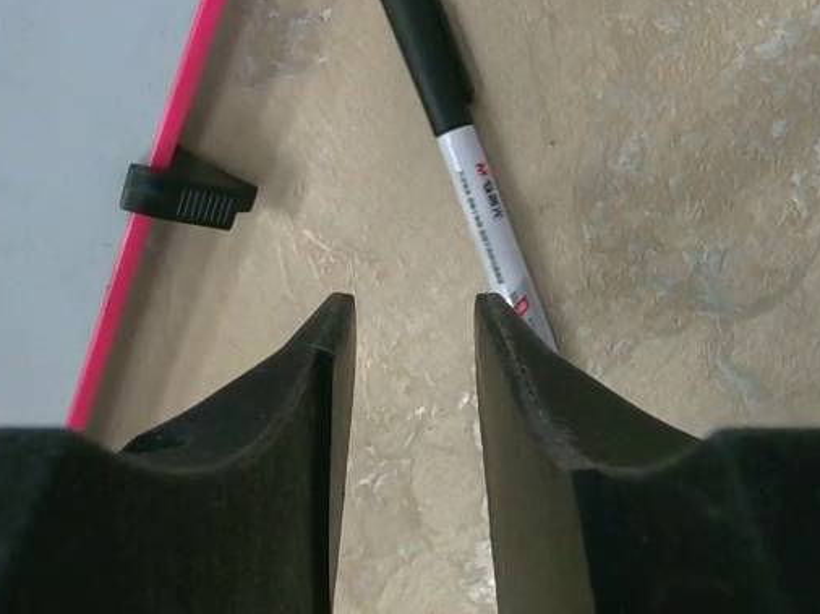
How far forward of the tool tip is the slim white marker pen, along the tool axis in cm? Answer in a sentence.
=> Looking down the gripper's axis, the fingertips are behind the slim white marker pen by 7.8 cm.
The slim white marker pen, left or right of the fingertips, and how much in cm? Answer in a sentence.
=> Seen from the wrist camera, the slim white marker pen is offset from the fingertips by 0.1 cm left.
